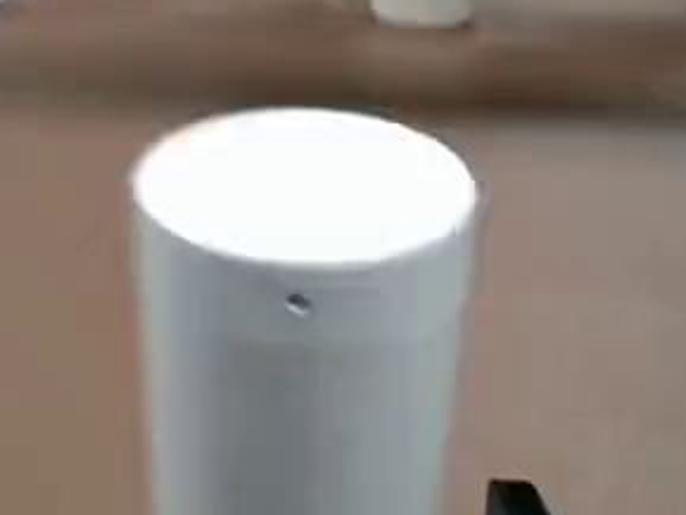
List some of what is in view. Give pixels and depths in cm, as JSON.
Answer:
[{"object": "pot", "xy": [302, 397], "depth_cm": 16.5}]

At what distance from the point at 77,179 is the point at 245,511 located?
42.3 cm

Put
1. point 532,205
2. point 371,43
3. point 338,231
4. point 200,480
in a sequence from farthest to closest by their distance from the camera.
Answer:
1. point 371,43
2. point 532,205
3. point 200,480
4. point 338,231

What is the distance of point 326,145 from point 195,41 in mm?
674

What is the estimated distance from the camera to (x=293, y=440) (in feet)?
0.558

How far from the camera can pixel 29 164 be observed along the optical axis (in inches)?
22.81

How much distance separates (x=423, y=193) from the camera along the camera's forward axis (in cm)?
16.9

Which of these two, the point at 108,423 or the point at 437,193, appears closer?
the point at 437,193

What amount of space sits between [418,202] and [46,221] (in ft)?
1.289

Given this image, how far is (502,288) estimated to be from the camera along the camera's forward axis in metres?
0.473

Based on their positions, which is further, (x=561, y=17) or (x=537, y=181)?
(x=561, y=17)

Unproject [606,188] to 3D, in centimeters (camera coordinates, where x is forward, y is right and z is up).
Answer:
(57.9, 16.1, 4.3)

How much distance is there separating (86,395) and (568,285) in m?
0.244

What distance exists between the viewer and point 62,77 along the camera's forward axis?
727 mm

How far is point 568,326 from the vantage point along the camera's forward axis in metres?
0.446

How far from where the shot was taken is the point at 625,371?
1.372ft

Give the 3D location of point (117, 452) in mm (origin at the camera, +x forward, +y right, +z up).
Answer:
(356, -88, -75)

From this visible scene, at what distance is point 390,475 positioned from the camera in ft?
0.598
